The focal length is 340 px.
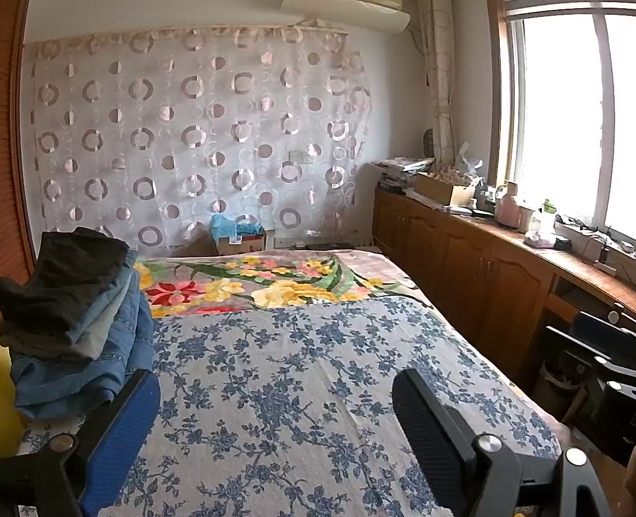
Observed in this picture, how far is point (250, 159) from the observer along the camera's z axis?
205.4 centimetres

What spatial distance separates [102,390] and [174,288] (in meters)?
0.90

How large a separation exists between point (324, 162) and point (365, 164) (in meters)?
0.31

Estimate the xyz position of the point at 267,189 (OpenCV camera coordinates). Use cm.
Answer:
(-31.8, -44.9, 216.3)

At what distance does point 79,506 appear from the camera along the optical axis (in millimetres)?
41

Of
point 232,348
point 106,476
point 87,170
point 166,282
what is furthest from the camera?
point 87,170

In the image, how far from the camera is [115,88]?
156.3 centimetres

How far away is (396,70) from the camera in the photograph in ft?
7.11

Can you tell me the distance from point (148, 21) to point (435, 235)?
7.079 feet

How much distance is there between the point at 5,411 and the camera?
34.0 centimetres

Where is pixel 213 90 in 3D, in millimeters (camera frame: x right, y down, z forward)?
(-595, -1033, 1811)

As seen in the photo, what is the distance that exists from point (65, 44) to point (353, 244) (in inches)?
95.34

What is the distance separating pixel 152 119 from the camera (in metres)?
1.73

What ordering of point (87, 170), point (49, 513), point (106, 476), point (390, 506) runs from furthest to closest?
point (87, 170) > point (390, 506) > point (106, 476) > point (49, 513)

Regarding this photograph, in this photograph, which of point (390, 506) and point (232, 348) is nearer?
point (390, 506)

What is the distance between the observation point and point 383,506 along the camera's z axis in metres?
0.25

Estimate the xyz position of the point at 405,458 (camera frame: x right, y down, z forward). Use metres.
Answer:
(0.102, 0.211, 0.312)

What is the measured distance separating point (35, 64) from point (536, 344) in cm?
314.5

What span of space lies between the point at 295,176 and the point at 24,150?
5.922ft

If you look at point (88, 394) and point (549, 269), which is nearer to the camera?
point (88, 394)

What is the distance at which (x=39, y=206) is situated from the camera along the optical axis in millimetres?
1604

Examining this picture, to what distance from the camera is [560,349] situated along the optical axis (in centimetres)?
134.0

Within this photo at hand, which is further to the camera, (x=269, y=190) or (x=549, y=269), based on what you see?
(x=269, y=190)
